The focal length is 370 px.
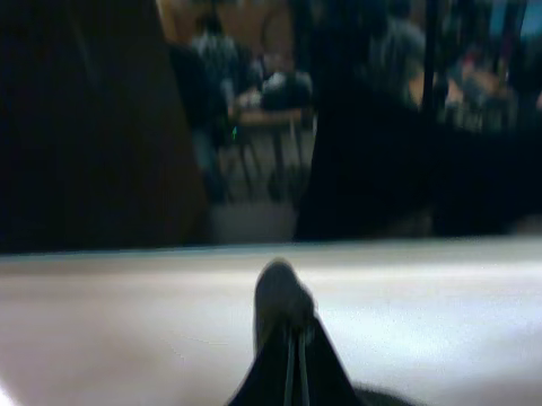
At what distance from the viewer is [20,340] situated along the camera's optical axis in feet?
1.733

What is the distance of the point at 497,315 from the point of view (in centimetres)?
37.7

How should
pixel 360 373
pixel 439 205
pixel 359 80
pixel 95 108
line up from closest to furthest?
pixel 359 80
pixel 439 205
pixel 95 108
pixel 360 373

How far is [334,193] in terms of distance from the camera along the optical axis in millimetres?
402

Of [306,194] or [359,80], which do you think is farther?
[306,194]

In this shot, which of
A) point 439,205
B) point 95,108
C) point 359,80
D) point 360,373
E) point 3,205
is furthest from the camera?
point 3,205

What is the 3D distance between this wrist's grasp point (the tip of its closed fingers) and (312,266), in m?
0.312

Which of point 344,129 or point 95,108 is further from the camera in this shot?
point 95,108

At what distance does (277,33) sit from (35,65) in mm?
263

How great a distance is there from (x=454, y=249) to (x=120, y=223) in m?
0.395

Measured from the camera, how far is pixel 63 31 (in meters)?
0.387

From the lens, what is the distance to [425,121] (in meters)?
0.352

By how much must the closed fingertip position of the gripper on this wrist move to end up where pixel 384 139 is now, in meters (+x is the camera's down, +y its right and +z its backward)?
(-0.099, 0.109, -0.272)

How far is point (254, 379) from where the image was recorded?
0.205 feet

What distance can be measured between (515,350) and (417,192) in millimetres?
220

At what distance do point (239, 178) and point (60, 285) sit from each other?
262 mm

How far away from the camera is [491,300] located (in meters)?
0.369

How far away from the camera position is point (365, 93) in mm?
353

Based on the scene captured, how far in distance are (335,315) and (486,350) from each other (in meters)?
0.181

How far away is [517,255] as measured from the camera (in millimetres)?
351

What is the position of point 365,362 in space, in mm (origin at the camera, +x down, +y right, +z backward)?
(199, 117, -446)

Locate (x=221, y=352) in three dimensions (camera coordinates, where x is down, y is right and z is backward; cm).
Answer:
(19.4, -6.3, -48.1)

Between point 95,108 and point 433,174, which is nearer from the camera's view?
point 433,174

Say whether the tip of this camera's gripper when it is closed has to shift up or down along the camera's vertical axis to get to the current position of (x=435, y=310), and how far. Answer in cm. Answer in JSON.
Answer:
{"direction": "down", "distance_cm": 8.5}

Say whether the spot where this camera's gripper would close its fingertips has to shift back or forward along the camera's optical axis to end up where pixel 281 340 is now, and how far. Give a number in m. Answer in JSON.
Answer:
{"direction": "back", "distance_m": 0.018}

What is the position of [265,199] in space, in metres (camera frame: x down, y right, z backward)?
(-0.005, -0.005, -0.422)

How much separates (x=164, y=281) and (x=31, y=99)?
9.84 inches
